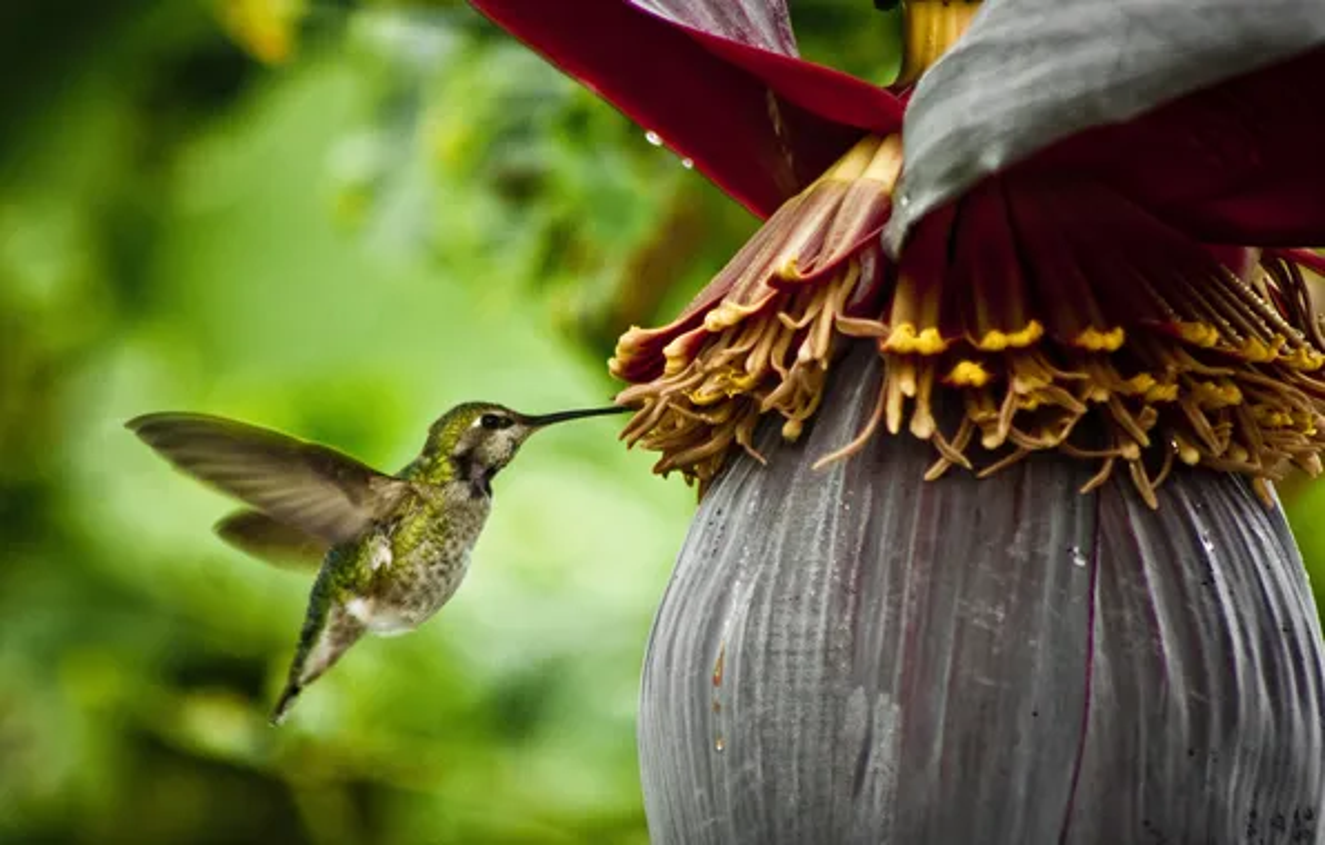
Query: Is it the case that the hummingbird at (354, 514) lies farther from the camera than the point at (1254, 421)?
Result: Yes.
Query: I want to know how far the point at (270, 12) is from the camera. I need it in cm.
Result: About 70.2 cm.
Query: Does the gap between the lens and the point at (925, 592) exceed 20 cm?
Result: Yes.
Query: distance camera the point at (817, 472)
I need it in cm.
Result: About 42.8 cm.
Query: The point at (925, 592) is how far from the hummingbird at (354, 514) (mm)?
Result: About 200 mm.
